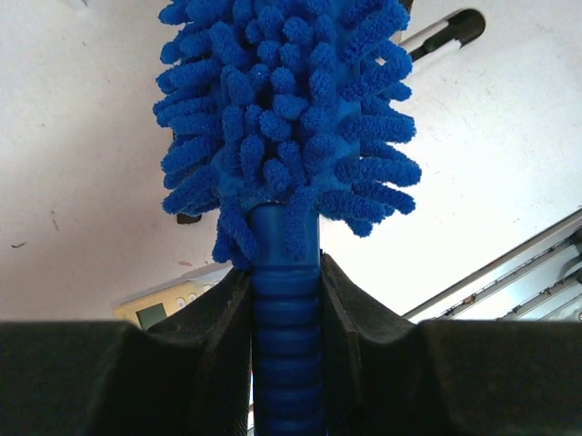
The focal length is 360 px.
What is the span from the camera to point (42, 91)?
0.299 metres

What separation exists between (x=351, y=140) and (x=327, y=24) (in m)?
0.035

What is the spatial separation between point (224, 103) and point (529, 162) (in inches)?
12.18

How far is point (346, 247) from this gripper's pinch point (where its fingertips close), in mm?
167

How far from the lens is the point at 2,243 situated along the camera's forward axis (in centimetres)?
29.5

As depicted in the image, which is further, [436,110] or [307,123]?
[436,110]

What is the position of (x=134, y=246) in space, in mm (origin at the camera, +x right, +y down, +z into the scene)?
(-133, 24, 300)

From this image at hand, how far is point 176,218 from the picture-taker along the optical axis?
30.2 cm

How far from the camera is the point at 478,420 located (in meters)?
0.030

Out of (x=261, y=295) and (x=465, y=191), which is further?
(x=465, y=191)

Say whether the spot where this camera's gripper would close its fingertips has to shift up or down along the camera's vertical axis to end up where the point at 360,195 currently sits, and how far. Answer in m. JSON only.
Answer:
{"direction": "up", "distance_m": 0.025}

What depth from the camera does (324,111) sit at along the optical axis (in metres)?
0.107

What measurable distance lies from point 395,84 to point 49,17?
326 mm

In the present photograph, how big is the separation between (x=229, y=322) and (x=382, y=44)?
3.76 inches

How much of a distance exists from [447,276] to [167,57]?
0.922 ft

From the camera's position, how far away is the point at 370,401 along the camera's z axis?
0.200 ft

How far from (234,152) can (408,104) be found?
0.810 feet

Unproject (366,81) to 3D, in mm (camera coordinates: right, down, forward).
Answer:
(24, -43, 111)

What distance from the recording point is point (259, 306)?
0.382 ft

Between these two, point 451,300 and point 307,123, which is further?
point 451,300

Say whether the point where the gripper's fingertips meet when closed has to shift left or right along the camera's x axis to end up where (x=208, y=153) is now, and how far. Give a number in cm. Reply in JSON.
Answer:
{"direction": "left", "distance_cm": 2.6}

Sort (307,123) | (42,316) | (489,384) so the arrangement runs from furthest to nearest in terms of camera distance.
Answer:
(42,316)
(307,123)
(489,384)

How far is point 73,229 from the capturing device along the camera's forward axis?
0.298 m

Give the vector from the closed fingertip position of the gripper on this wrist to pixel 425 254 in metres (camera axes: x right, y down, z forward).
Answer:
(0.119, 0.015, 0.162)

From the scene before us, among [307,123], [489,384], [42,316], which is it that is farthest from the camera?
[42,316]

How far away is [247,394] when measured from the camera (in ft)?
0.346

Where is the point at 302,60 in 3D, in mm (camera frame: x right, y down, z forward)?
(3, -48, 109)
